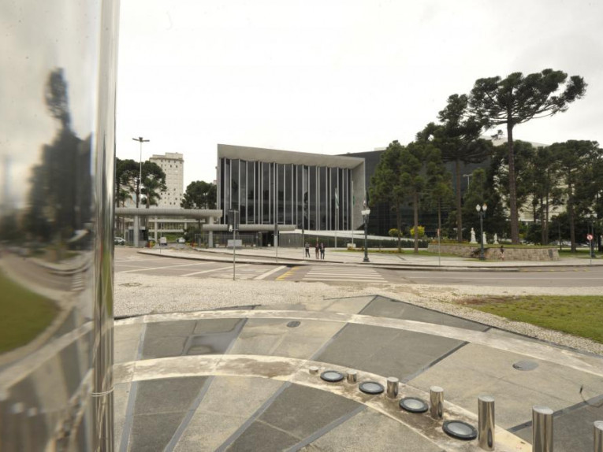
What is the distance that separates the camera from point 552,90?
3360cm

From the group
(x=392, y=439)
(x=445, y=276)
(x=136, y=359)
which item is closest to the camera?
(x=392, y=439)

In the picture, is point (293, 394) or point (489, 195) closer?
point (293, 394)

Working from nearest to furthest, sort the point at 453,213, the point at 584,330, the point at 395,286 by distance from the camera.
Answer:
the point at 584,330
the point at 395,286
the point at 453,213

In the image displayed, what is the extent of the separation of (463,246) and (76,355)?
134 ft

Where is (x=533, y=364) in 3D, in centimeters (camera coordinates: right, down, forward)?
(320, 191, 458)

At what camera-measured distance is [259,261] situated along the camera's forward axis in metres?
25.7

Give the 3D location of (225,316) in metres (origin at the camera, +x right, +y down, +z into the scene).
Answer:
(-1.67, 1.99, 7.24)

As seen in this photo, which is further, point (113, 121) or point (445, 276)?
point (445, 276)

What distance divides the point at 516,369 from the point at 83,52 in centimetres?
555

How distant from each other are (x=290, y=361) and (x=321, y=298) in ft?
17.3

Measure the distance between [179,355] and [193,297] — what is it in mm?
5371

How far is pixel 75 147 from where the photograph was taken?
1.38m

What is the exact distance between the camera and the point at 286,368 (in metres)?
4.65

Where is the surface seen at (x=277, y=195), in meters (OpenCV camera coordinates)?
(-5.25, -6.70, 73.19)

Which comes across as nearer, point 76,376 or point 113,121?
point 76,376

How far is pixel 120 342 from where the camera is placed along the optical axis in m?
5.63

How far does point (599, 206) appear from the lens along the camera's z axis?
43672mm

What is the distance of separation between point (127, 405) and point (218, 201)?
65076 mm

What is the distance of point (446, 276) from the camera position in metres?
18.8

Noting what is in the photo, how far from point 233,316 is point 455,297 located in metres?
7.74

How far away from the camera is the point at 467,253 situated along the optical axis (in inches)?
1419

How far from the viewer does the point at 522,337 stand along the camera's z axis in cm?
587
